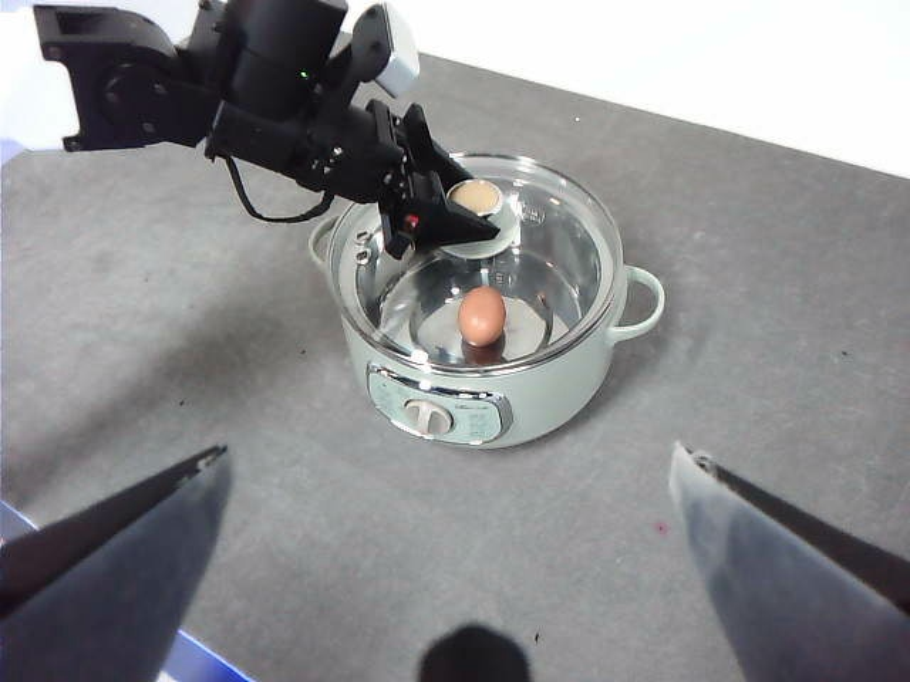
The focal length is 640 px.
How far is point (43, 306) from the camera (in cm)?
70.3
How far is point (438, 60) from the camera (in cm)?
94.7
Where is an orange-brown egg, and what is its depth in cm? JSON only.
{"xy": [482, 314], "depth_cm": 55.3}
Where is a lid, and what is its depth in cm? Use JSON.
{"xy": [569, 256], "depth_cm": 58.2}
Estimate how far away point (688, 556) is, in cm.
50.7
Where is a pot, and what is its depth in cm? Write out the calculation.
Pixel: (569, 384)
Opposite edges: (354, 368), (619, 233)
Apparent size = √((619 - 354)² + (368 - 233)²) = 297 px
Physical size ≈ 24.6 cm
Depth = focal length × physical size / apparent size = 640 × 24.6 / 297 = 53.0 cm
